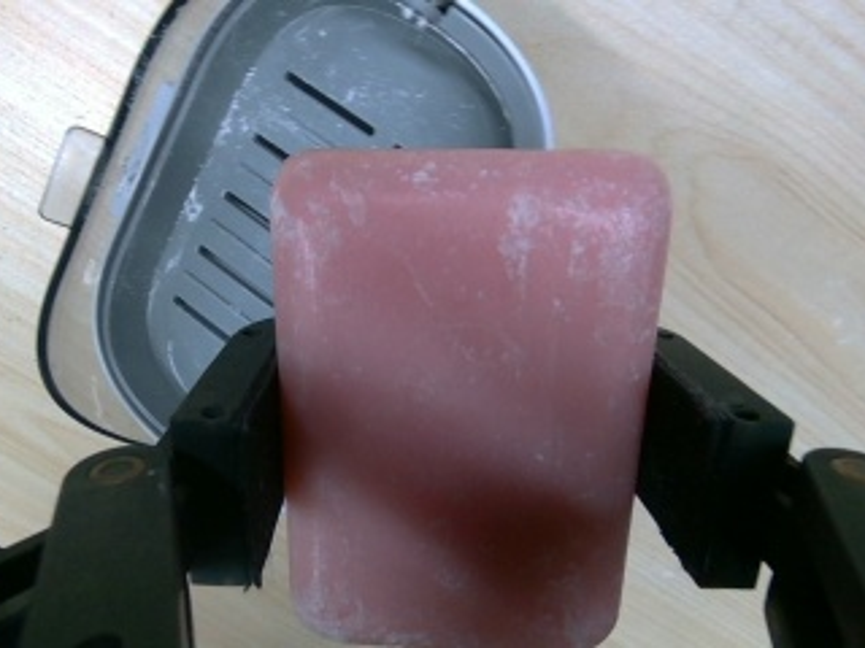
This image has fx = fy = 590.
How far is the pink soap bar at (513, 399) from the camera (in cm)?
7.7
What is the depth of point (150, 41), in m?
0.16
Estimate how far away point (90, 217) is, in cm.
17.8
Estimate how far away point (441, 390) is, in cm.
7.5
